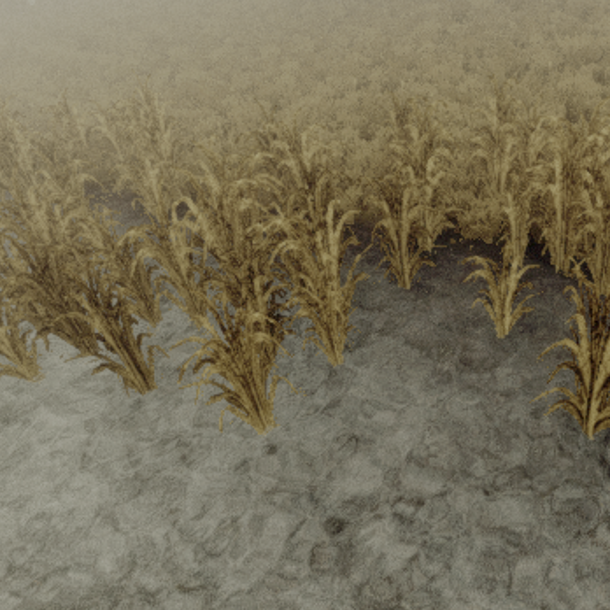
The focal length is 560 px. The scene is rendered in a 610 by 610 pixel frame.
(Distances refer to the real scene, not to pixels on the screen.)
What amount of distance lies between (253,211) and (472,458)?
3.76 metres

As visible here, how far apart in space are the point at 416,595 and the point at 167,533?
7.18 feet

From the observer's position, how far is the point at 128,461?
19.9ft

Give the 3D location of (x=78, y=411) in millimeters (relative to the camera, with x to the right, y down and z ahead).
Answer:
(-2389, 1056, 6742)

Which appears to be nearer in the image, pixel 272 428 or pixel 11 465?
pixel 272 428

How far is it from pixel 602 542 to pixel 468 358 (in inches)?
81.0

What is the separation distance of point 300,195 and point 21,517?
4.04m

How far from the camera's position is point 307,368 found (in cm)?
639

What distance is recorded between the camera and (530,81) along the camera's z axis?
9348 mm

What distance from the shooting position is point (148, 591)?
512 centimetres

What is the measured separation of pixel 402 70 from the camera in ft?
37.2

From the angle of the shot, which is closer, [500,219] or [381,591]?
[381,591]

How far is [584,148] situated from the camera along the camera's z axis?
558cm

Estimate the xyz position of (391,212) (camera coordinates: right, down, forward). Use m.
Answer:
(1.00, -1.07, 6.21)

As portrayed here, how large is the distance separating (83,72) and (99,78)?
119 cm

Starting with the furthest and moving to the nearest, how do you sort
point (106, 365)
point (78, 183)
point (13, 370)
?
point (78, 183) → point (13, 370) → point (106, 365)

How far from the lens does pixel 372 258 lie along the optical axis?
24.7 feet

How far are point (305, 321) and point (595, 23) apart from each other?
11235mm

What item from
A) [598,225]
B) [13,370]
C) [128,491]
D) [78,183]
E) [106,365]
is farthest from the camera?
[78,183]

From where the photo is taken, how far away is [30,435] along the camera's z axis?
6.65m

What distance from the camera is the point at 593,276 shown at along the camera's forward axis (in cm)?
588

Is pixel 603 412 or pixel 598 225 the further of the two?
pixel 598 225

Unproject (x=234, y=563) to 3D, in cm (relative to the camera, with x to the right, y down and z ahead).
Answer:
(-52, 202, 508)
